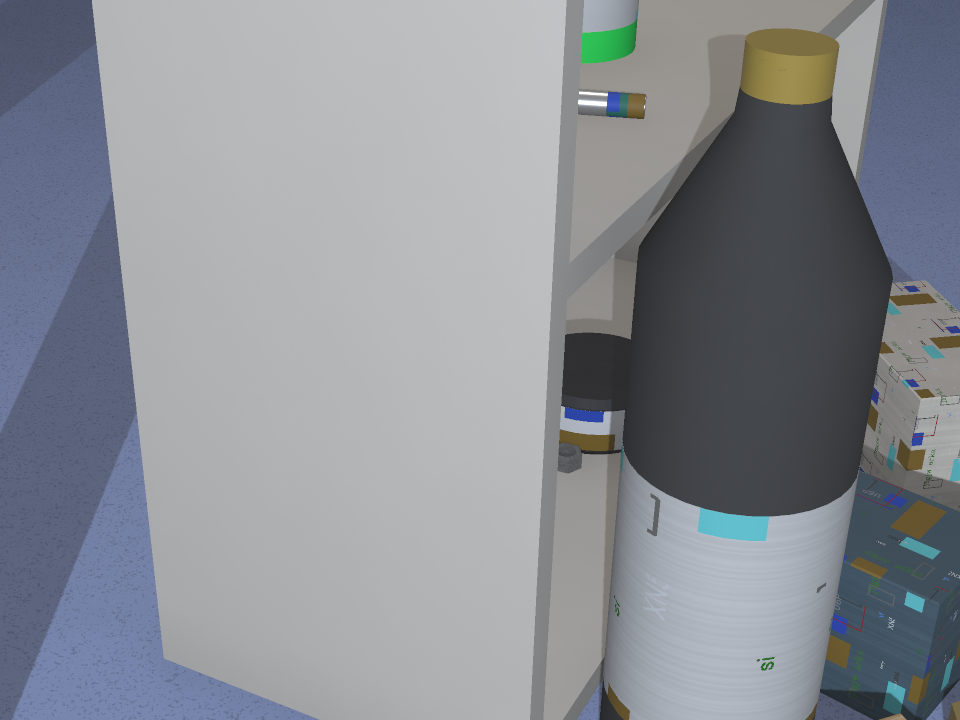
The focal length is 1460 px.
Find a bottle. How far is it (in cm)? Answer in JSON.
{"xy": [745, 408], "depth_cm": 48.9}
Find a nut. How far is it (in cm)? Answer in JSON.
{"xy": [569, 458], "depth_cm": 78.2}
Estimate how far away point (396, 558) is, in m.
0.571
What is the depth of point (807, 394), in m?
0.486
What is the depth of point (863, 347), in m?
0.489
